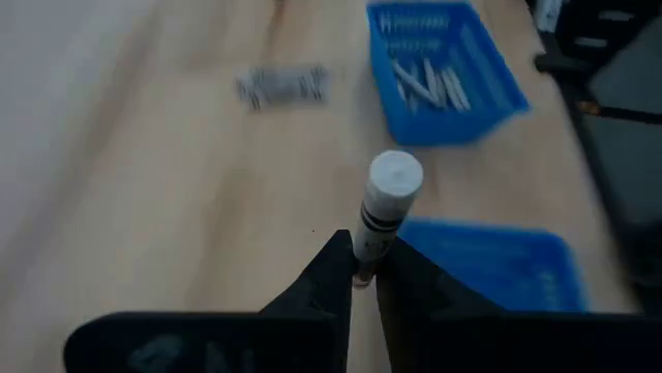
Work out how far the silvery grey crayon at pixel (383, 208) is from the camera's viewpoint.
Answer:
About 64 mm from the camera.
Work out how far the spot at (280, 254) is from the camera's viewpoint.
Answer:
Around 255 mm.
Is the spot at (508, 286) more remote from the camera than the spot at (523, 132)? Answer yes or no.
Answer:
no
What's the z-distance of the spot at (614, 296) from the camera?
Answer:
About 260 mm from the camera.
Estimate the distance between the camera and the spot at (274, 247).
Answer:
The spot at (274, 247) sits about 257 mm away.
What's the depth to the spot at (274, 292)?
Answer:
The spot at (274, 292) sits about 240 mm away.
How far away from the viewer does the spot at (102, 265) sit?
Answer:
Its depth is about 239 mm.
